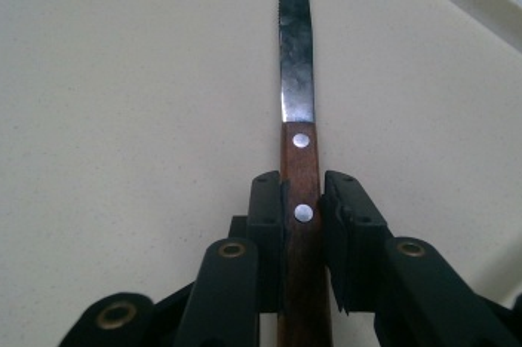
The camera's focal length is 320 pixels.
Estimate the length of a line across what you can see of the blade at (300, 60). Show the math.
True size ≈ 1.4 cm
Endpoints: (281, 61), (312, 60)
Apparent size = √((312 - 281)² + (61 - 60)²) = 31 px
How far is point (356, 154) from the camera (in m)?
0.127
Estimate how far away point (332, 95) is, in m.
0.138
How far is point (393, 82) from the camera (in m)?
0.142
